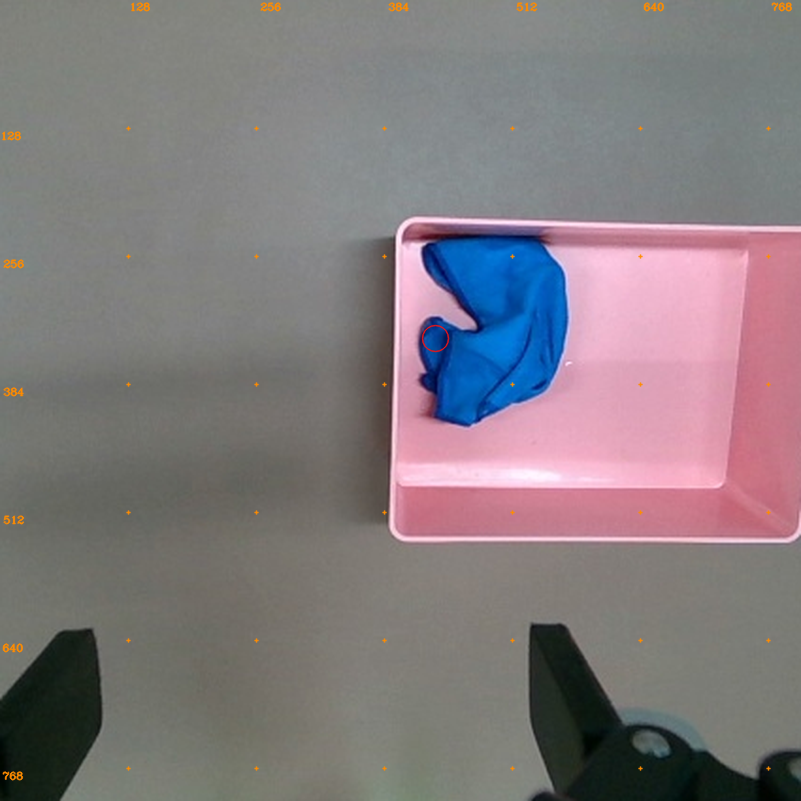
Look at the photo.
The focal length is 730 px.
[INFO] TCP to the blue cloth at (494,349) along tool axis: 427 millimeters
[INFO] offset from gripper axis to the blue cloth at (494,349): Right 121 millimeters, up 30 millimeters
